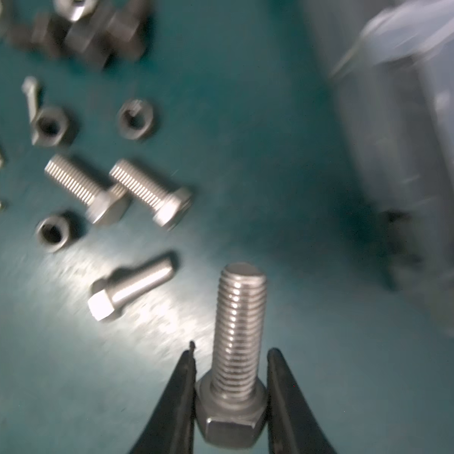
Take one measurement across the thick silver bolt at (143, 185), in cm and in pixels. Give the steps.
Real size ~ 5.2 cm
Edges: (115, 165), (182, 214)
Apparent size = sqrt((182 - 115)**2 + (214 - 165)**2) = 83 px
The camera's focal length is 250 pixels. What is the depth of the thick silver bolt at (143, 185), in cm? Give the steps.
Depth = focal length * real size / apparent size = 250 * 5.2 / 83 = 15.7 cm
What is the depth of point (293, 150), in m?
0.173
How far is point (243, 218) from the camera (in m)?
0.175
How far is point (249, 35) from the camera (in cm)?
16.9
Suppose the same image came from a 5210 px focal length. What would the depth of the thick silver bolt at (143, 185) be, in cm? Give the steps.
Depth = focal length * real size / apparent size = 5210 * 5.2 / 83 = 326.4 cm
